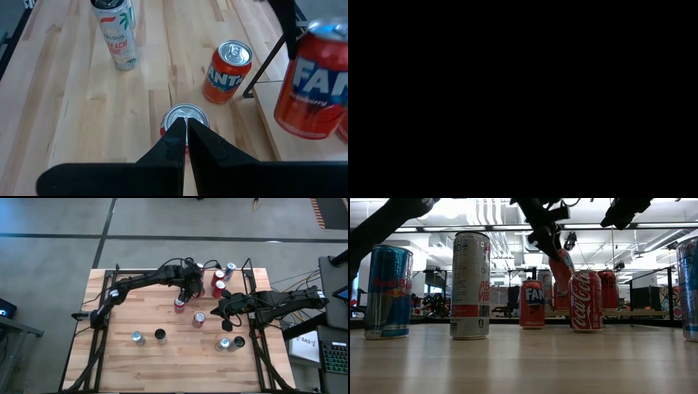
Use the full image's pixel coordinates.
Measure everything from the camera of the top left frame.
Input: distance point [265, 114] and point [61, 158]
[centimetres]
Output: 36.6 centimeters
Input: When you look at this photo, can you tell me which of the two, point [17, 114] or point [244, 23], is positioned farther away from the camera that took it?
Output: point [244, 23]
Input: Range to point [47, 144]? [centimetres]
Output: 31.8 centimeters
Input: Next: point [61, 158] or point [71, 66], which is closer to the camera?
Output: point [61, 158]
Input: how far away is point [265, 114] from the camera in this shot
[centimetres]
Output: 31.0 centimeters
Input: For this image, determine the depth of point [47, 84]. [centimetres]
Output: 38.1 centimeters
